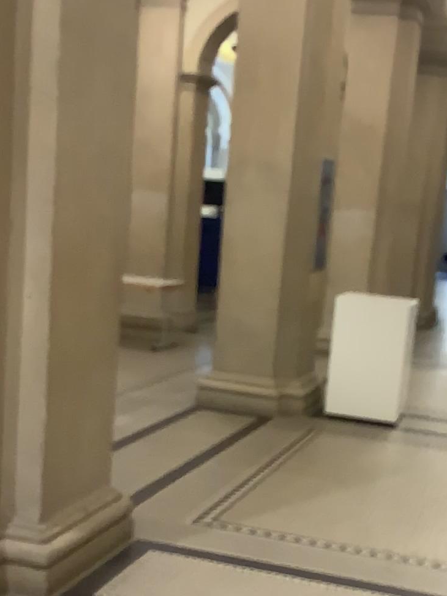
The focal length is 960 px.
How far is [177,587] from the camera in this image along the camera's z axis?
13.1ft

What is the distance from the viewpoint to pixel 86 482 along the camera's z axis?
14.1 ft

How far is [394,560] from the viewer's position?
4429 millimetres

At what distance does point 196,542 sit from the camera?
4522 mm

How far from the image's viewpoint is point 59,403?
159 inches

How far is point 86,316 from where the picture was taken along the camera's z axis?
4.24 meters

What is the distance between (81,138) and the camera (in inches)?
159
